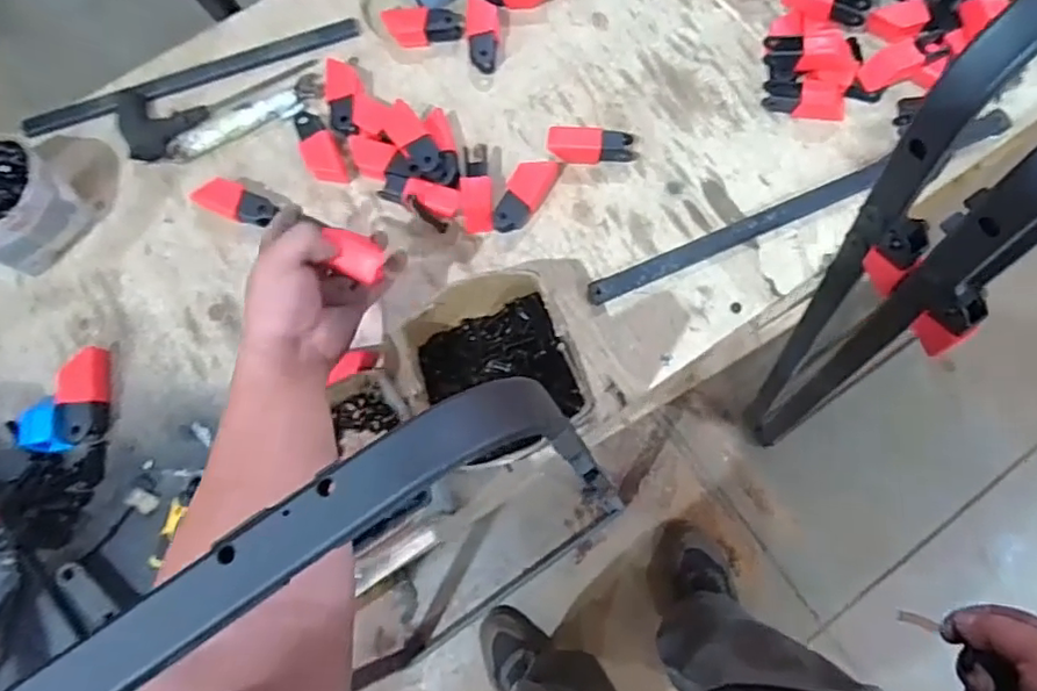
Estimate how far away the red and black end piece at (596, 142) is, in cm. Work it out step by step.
Endpoints: (546, 144), (634, 149)
True size: about 9.1 cm
Apparent size = sqrt((634 - 546)^2 + (149 - 144)^2) = 88 px
Focal length: about 660 px
Distance from the camera = focal length * true size / apparent size = 660 * 9.1 / 88 = 68.2 cm
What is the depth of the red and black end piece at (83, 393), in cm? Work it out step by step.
Endpoints: (83, 347), (83, 441)
True size: about 8.9 cm
Apparent size = 441 - 347 = 94 px
Distance from the camera = focal length * true size / apparent size = 660 * 8.9 / 94 = 62.5 cm
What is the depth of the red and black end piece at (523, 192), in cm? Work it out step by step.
Endpoints: (546, 160), (502, 233)
True size: about 8.6 cm
Apparent size = sqrt((546 - 502)^2 + (233 - 160)^2) = 85 px
Distance from the camera = focal length * true size / apparent size = 660 * 8.6 / 85 = 66.8 cm
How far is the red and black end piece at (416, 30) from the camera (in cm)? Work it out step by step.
Endpoints: (384, 28), (464, 22)
True size: about 8.9 cm
Apparent size = sqrt((464 - 384)^2 + (28 - 22)^2) = 80 px
Distance from the camera = focal length * true size / apparent size = 660 * 8.9 / 80 = 73.4 cm
